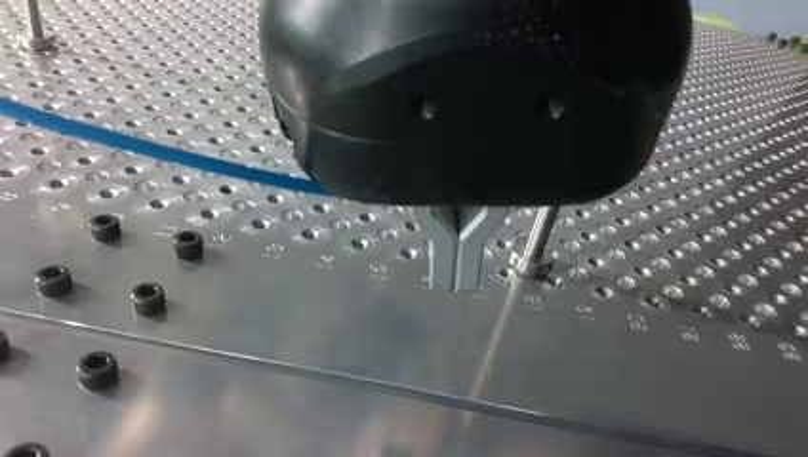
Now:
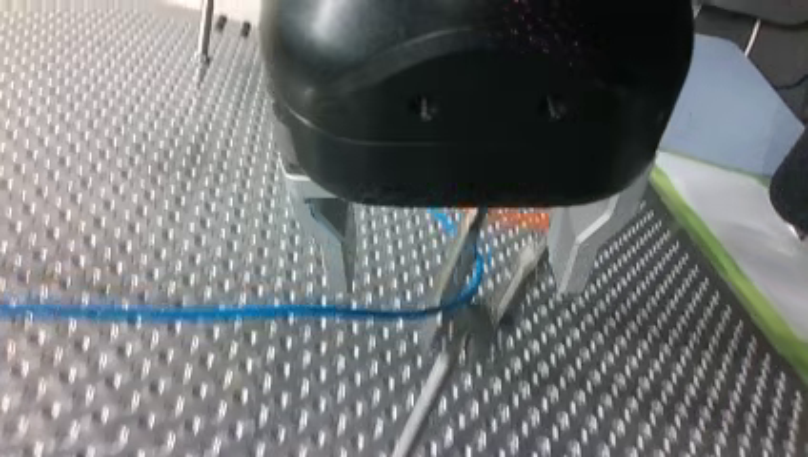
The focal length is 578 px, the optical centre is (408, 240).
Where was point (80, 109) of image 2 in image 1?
out of view
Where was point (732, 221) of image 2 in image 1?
out of view
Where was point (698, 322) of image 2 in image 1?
out of view
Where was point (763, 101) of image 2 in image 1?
out of view
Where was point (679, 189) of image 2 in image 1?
out of view
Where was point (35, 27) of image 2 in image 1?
out of view
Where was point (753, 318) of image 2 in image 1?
out of view
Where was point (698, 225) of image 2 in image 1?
out of view
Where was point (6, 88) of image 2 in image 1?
out of view
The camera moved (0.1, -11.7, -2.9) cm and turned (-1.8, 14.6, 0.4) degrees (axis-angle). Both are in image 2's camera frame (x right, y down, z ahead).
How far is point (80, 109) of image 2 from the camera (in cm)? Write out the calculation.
In image 1: out of view, so can't triangulate
Depth by eye: about 45.8 cm
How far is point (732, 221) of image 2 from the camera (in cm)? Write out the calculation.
In image 1: out of view, so can't triangulate
Depth by eye: about 72.9 cm
